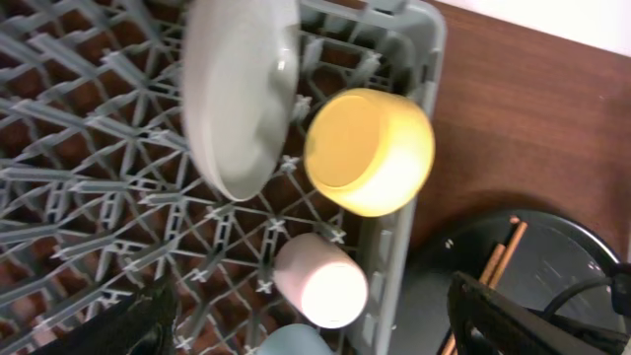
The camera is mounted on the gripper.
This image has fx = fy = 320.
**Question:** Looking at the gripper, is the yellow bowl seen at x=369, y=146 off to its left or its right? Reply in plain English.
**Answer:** To grasp the yellow bowl seen at x=369, y=146, the jaws have to slide right.

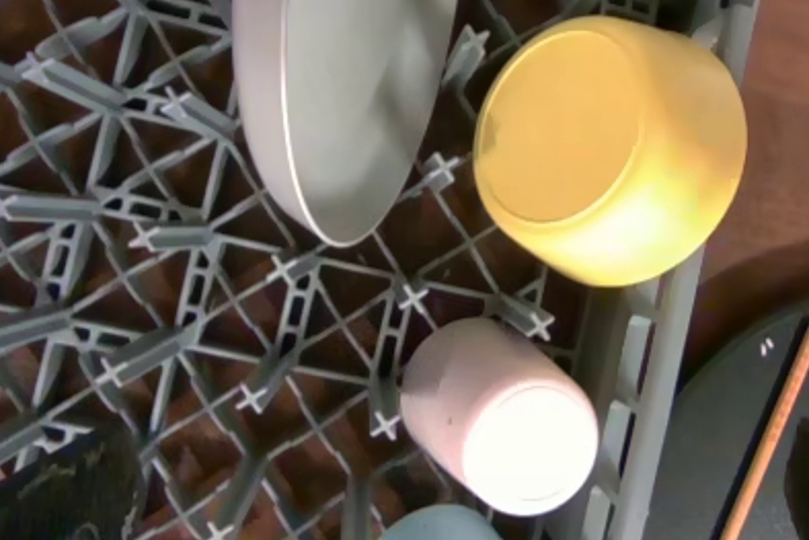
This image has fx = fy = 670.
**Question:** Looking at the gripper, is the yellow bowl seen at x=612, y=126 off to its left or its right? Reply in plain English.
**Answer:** To grasp the yellow bowl seen at x=612, y=126, the jaws have to slide right.

